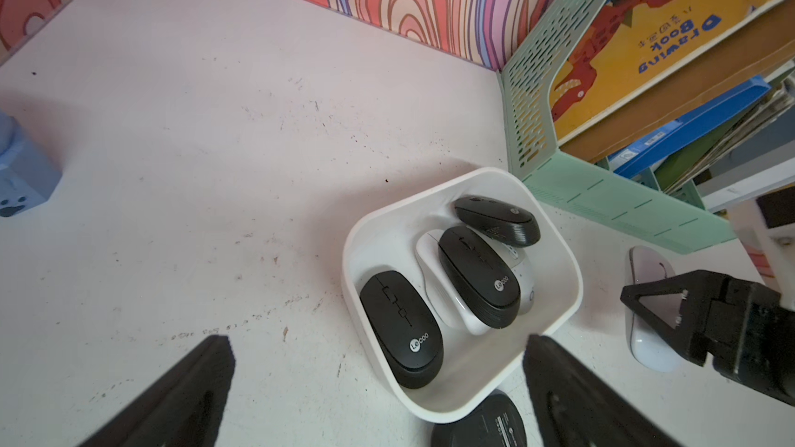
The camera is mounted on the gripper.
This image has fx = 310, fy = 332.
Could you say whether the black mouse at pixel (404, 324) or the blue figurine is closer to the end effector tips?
The black mouse.
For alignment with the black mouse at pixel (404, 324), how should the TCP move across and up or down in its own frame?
2.5 cm right; 14.9 cm down.
